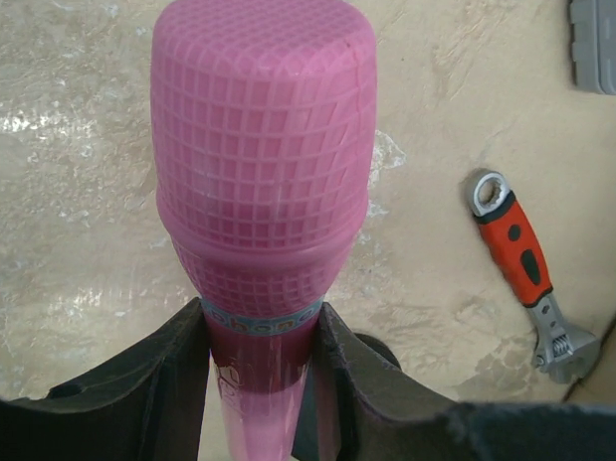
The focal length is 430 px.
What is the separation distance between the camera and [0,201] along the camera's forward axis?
0.696ft

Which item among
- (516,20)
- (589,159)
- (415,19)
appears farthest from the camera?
(589,159)

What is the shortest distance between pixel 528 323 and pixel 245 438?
1.045 ft

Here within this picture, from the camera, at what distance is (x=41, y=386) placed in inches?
9.67

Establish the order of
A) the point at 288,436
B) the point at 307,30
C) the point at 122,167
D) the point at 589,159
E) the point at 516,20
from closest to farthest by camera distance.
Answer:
the point at 307,30
the point at 288,436
the point at 122,167
the point at 516,20
the point at 589,159

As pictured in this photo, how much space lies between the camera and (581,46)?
1.000 feet

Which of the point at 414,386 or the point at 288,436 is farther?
the point at 288,436

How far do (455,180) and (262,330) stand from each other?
0.804 feet

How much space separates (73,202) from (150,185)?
4.2cm

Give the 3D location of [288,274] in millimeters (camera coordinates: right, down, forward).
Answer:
(-4, 10, 92)

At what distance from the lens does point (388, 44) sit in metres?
0.27

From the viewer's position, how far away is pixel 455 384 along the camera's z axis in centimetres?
37.8

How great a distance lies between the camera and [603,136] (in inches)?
14.05

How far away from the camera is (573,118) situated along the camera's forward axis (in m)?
0.34

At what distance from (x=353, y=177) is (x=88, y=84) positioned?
188 millimetres

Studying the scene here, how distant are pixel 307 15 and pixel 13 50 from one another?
194 millimetres

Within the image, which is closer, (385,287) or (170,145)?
(170,145)

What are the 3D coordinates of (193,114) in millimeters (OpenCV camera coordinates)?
(-19, -20, 72)

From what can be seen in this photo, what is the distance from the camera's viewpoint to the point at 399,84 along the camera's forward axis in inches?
10.91

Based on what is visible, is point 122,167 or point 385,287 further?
point 385,287

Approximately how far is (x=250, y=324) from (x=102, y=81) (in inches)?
6.82

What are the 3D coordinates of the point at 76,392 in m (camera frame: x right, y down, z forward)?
(-0.039, 0.027, 0.068)

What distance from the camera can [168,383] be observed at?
85 millimetres
